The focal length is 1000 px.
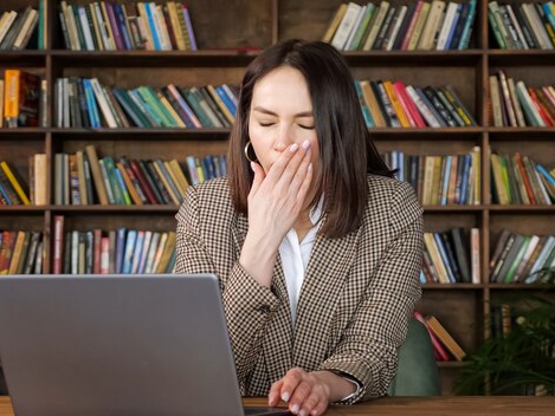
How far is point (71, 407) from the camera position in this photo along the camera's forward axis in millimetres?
1144

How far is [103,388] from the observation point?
3.64ft

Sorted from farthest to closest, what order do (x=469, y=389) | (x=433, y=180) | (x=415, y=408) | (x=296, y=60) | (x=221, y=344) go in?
1. (x=433, y=180)
2. (x=469, y=389)
3. (x=296, y=60)
4. (x=415, y=408)
5. (x=221, y=344)

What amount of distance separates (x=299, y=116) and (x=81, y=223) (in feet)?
8.67

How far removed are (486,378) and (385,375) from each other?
217 centimetres

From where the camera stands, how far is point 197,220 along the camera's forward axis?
6.06ft

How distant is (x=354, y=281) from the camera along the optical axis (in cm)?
177

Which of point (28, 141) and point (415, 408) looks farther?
point (28, 141)

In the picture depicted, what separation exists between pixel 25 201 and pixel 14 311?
9.98ft

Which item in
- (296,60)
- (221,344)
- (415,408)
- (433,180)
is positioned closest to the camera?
(221,344)

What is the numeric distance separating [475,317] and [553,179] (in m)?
0.65

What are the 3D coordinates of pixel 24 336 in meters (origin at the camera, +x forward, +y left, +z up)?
(1.11, 0.28, -0.14)

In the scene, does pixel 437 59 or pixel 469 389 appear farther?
pixel 437 59

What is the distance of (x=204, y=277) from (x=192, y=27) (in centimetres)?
325

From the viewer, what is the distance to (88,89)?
4009mm

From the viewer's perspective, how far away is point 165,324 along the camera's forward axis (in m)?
1.05

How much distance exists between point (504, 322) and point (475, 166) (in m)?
0.62

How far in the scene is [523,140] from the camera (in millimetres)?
4107

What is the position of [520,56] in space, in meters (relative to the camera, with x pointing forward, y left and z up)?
(3.93, -0.95, 0.60)

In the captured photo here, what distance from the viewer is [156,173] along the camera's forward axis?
159 inches

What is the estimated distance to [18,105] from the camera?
3.99m

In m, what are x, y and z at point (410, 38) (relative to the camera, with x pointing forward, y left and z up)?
(3.96, -0.52, 0.67)
